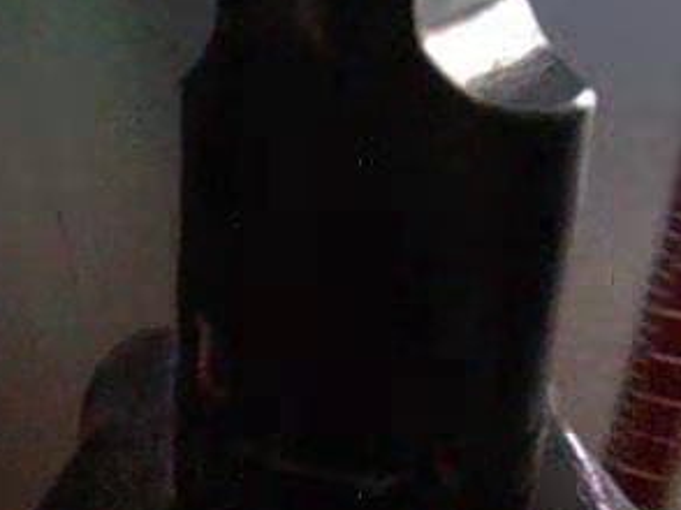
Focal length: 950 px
pixel (105, 381) distance to camera = 9.2 cm
distance from camera to pixel (28, 140) = 40.1 cm
pixel (105, 381) ↔ pixel (133, 499) distance = 3.0 cm
